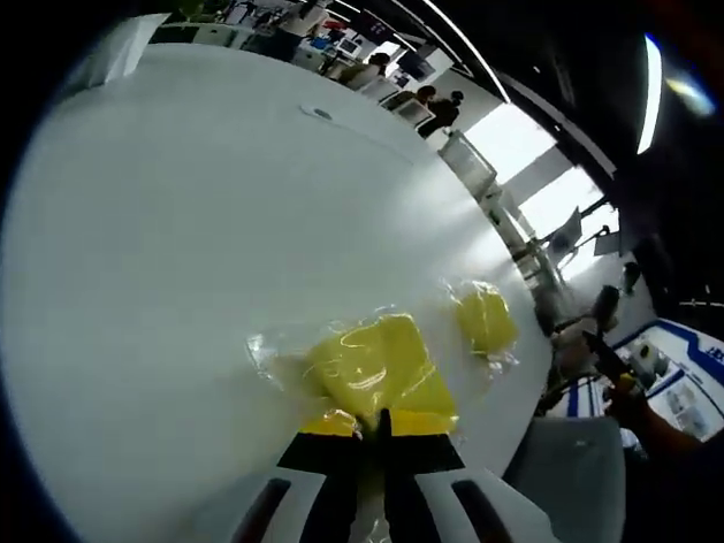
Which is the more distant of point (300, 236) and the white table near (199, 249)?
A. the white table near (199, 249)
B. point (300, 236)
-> B.
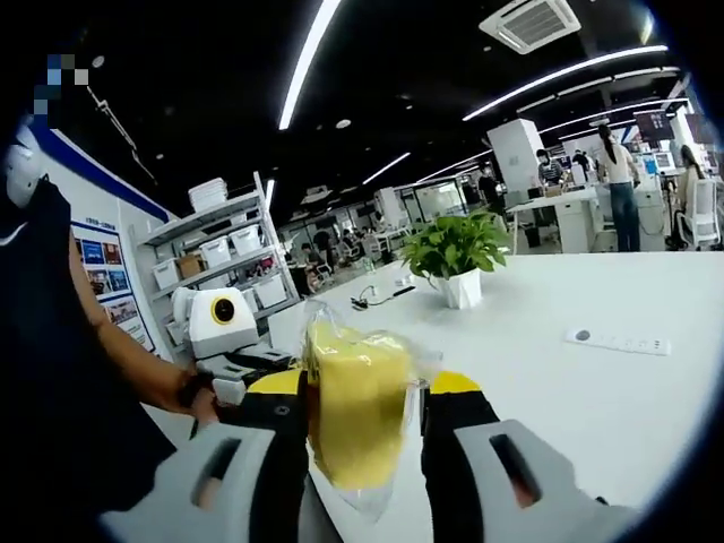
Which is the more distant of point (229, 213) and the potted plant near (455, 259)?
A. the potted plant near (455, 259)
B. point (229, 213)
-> B.
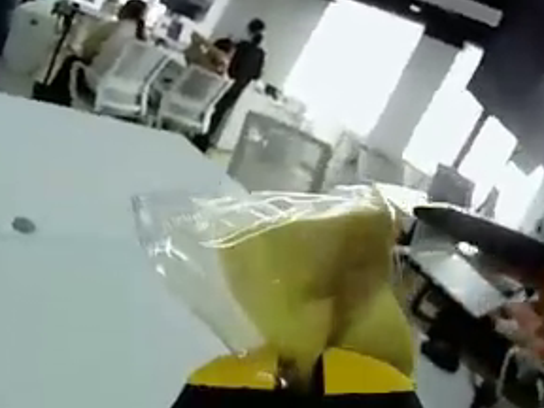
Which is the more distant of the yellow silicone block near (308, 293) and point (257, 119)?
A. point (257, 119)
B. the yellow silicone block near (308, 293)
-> A.
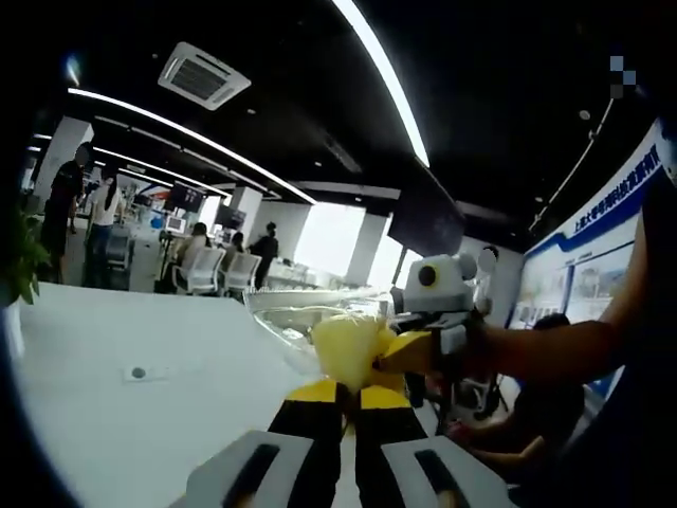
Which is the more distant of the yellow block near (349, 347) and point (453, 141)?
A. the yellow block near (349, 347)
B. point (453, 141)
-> B.
